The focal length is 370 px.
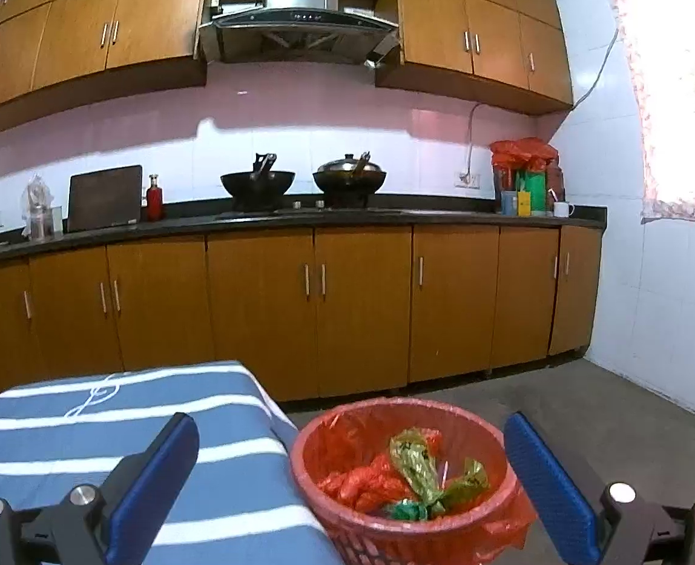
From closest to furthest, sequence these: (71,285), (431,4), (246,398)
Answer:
(246,398) → (71,285) → (431,4)

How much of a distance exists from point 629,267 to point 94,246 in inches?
92.02

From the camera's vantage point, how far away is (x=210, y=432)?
1.454 feet

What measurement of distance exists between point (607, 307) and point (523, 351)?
1.881ft

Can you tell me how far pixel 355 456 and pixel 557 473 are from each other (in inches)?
19.20

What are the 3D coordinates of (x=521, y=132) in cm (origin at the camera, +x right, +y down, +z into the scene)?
(109.4, -97.7, 204.9)

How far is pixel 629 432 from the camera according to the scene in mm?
1052

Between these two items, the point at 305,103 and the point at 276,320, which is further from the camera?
the point at 305,103

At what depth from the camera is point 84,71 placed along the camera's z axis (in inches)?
43.37

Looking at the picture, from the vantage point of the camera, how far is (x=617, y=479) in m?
0.833

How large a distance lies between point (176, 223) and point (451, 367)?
125.1 centimetres

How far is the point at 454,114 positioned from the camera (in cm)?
192.9

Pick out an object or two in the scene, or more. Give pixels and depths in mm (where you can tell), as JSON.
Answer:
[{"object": "red mesh waste basket", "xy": [355, 530]}, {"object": "tablecloth", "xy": [72, 441], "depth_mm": 383}]

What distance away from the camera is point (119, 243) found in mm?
1121

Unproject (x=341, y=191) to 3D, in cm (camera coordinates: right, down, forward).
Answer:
(-2.7, -38.5, 153.6)

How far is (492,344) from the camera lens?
156.4cm

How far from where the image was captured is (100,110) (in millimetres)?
1464
